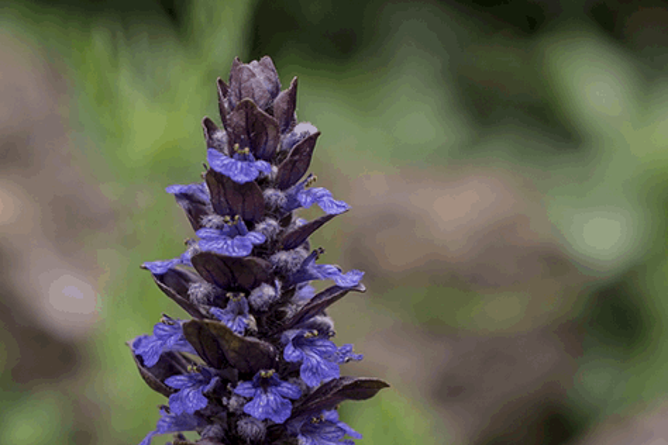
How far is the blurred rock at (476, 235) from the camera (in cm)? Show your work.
Edges: (346, 247), (564, 248)
Physical span ≈ 9.3 cm
Span in pixels = √((564 - 346)² + (248 - 247)²) = 218 px
Focal length ≈ 3580 px
Distance from the camera = focal length × physical span / span in pixels = 3580 × 9.3 / 218 = 152.7 cm
